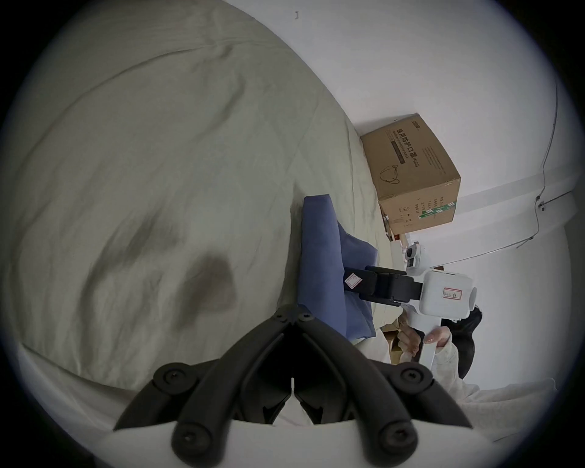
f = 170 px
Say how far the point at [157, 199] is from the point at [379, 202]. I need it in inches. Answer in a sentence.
The straight-line distance between the point at [157, 199] and the point at [379, 202] is 37.7 inches.
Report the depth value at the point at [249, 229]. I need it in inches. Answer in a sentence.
The image puts the point at [249, 229] at a depth of 6.3 inches.
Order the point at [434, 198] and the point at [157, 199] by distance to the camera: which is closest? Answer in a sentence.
Checking the point at [434, 198] against the point at [157, 199], the one with less depth is the point at [157, 199].
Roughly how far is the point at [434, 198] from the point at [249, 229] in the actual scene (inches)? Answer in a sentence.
A string stretched from the point at [434, 198] to the point at [249, 229] would measure 40.3 inches.
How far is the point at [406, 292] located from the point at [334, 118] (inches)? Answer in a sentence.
The vector from the point at [406, 292] to the point at [334, 118] has a length of 25.6 inches.
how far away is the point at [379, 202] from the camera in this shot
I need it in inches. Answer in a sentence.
The depth at the point at [379, 202] is 33.7 inches.
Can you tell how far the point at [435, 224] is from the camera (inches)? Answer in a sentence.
Measured from the camera, the point at [435, 224] is 37.8 inches away.
